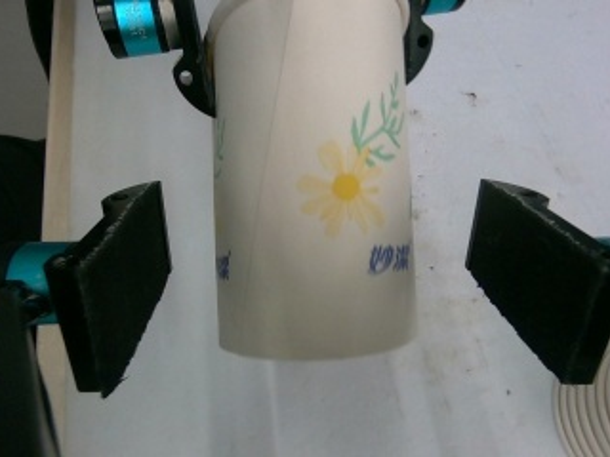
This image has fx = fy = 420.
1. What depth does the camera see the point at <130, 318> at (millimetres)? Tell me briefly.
From where the picture was taken, the point at <130, 318> is about 76 millimetres away.
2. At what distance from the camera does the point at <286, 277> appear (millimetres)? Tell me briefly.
The camera is separated from the point at <286, 277> by 86 millimetres.
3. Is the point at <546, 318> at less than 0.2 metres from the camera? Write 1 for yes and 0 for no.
1
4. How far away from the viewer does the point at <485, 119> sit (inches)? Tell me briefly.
In camera coordinates, the point at <485, 119> has a depth of 11.2 inches.
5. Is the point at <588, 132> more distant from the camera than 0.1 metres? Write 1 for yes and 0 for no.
1
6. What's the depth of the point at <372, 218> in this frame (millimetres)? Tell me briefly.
The estimated depth of the point at <372, 218> from the camera is 90 millimetres.
